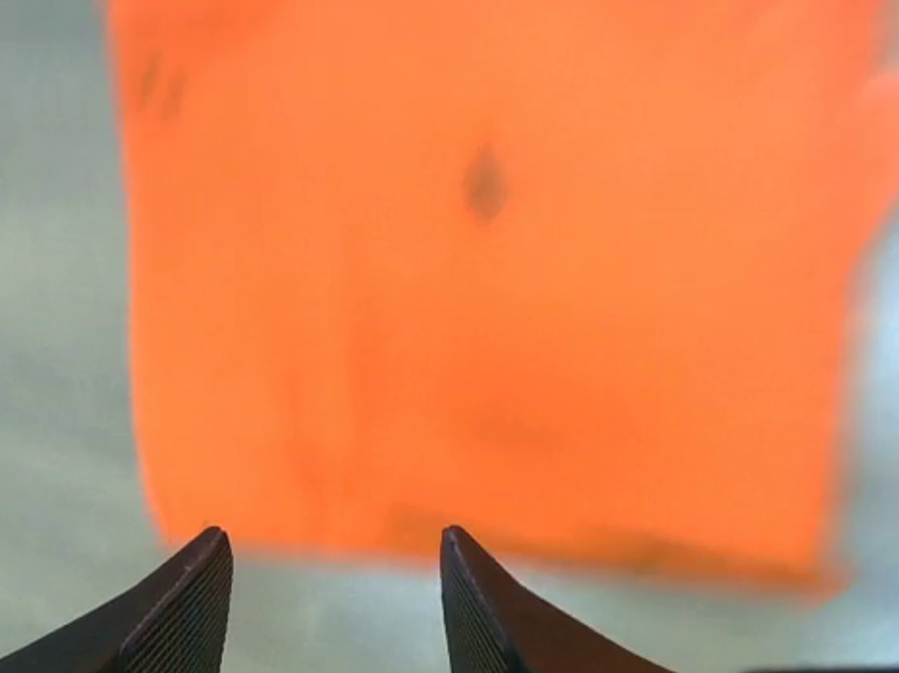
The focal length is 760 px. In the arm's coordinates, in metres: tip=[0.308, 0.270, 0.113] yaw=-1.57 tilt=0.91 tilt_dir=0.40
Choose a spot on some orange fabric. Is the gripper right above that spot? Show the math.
Orange fabric: pixel (496, 261)
Spot straight below the gripper: (481, 491)
Error right in the picture ≈ 0.006 m
Error up in the picture ≈ 0.070 m
Picture right, in the arm's axes = (cos(yaw), sin(yaw)) = (cos(-1.57), sin(-1.57)) = (0.001, -1.000)
Picture up, in the arm's axes = (-sin(yaw), cos(yaw)) = (1.000, 0.001)
Move = error right × picture right + error up × picture up = 0.006 × (0.001, -1.000) + 0.070 × (1.000, 0.001) = (0.070, -0.006) m
Goal = tip + move = (0.308, 0.270) + (0.070, -0.006) = (0.378, 0.264) m
Distance to move = √(0.070² + (-0.006)²) = 0.070 m
Lined up (within 0.02 m)? 0.070 ≥ 0.02, so no
